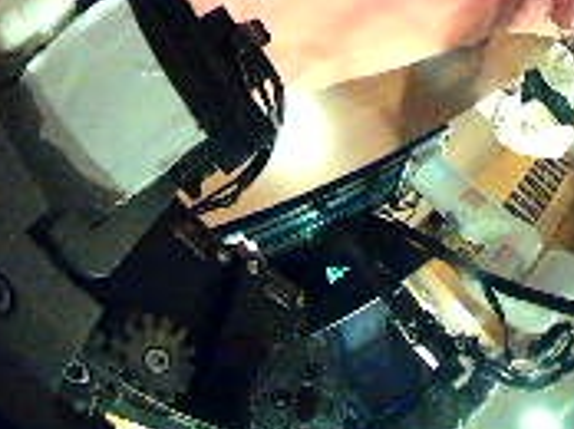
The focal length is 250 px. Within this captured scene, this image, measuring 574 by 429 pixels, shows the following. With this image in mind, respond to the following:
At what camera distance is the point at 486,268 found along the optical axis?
399mm

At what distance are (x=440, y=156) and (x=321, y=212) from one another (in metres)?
0.285

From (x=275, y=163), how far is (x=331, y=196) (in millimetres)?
235

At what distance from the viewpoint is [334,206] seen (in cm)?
48.2

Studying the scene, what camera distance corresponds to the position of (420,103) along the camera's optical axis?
9.94 inches

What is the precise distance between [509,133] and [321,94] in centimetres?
121.0

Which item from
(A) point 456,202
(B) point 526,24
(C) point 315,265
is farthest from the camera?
(C) point 315,265

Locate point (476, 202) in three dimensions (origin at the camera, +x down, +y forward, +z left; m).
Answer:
(0.016, 0.430, -0.358)

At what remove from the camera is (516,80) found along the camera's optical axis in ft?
2.146

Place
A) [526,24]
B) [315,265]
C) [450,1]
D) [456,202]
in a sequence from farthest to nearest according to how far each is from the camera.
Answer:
[315,265]
[456,202]
[526,24]
[450,1]

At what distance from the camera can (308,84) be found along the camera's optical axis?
15.2cm

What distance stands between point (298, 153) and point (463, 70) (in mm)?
250

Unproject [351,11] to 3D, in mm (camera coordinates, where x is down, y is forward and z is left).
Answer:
(-118, 113, -40)

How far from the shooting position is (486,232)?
16.46 inches

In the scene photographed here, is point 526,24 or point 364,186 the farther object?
point 364,186

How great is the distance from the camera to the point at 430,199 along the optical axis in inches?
19.88

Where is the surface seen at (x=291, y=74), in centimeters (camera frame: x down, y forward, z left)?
(-8.6, 14.0, -0.2)

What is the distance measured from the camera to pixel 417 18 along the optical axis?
0.128m

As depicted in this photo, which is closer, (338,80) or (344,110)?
(338,80)

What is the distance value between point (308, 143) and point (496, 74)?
15.12 inches

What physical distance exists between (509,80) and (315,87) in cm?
51.7

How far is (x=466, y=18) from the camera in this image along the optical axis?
0.144 meters

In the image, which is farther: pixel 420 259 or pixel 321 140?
pixel 420 259
